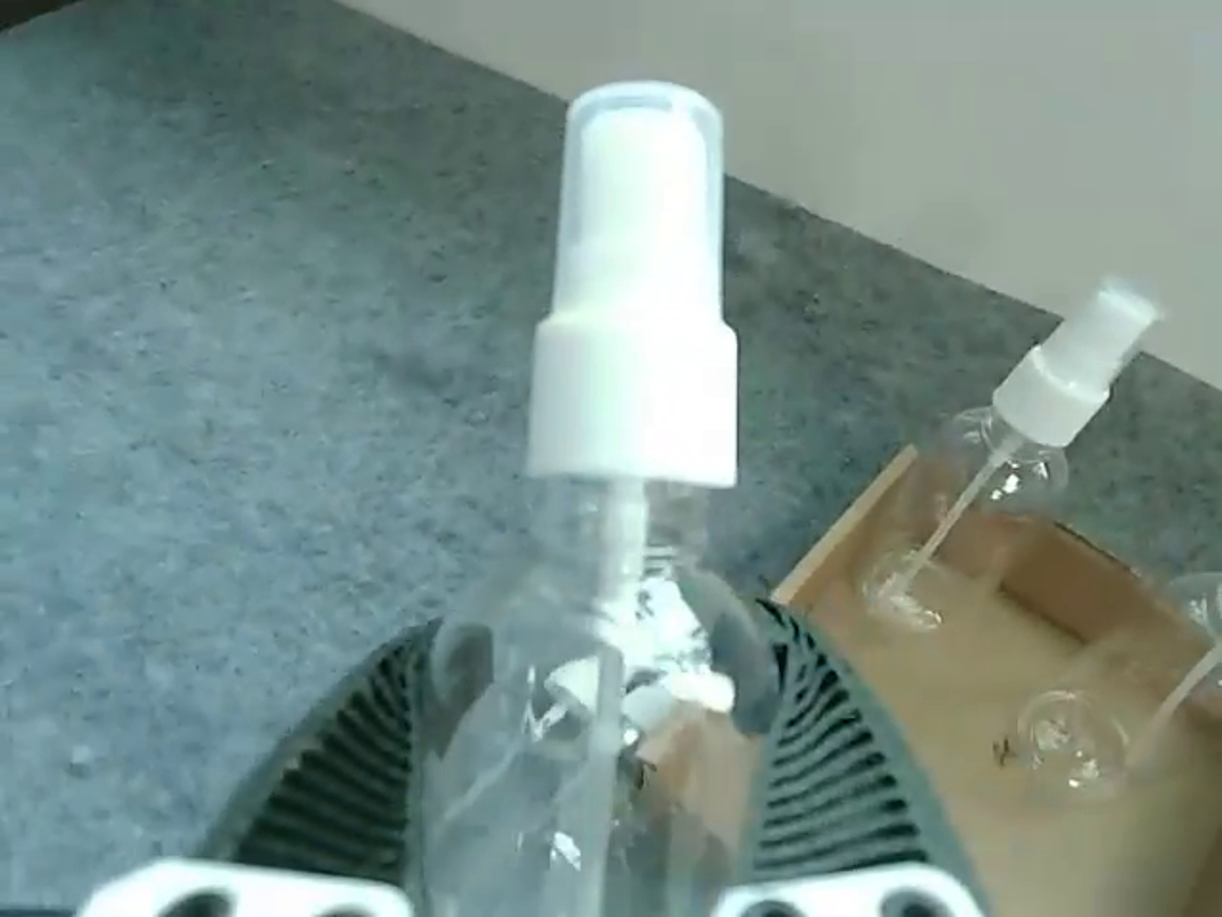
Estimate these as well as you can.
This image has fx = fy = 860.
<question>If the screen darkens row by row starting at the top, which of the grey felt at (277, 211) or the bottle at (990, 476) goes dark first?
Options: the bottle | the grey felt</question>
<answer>the grey felt</answer>
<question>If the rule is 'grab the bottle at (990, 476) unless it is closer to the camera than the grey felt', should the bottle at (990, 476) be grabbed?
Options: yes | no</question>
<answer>no</answer>
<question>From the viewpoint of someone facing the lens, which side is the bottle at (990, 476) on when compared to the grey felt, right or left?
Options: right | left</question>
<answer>left</answer>
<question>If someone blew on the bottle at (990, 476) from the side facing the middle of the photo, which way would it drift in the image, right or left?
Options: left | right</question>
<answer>right</answer>
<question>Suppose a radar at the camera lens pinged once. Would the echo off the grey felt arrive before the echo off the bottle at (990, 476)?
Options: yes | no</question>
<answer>no</answer>
